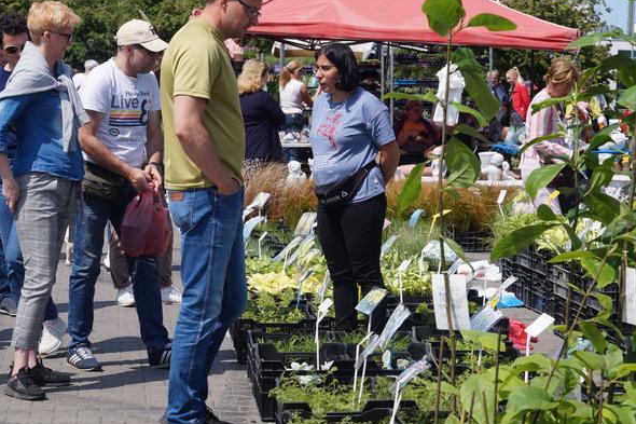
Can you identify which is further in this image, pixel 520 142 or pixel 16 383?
pixel 520 142

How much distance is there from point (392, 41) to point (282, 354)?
27.0 feet

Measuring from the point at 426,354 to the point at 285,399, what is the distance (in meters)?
1.15

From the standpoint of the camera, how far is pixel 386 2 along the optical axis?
14.0m

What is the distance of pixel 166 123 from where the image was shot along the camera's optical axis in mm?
4711

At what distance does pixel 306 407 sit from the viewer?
4.95 metres

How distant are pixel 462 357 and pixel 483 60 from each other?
60.1 feet

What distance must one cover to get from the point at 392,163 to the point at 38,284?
2.11 meters

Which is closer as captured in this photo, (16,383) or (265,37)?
(16,383)

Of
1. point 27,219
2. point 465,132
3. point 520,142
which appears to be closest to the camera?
point 465,132

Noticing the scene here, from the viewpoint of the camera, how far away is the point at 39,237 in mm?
5581

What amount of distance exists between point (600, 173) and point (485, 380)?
0.67 metres

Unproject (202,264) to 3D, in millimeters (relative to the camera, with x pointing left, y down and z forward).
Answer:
(491, 224, 4643)

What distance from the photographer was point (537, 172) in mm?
2986

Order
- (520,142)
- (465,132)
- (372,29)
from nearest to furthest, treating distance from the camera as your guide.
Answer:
1. (465,132)
2. (372,29)
3. (520,142)

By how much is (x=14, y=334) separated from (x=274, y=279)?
2.67m

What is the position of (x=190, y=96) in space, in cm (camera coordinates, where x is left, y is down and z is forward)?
(51, -46, 441)

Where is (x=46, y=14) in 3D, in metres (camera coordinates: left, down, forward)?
(1.37, -1.00, 5.52)

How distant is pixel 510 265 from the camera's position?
9098 mm

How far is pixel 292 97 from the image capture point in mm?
16275

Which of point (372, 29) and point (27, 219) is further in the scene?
point (372, 29)

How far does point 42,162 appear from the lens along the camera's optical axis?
5.56 metres

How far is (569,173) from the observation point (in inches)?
334
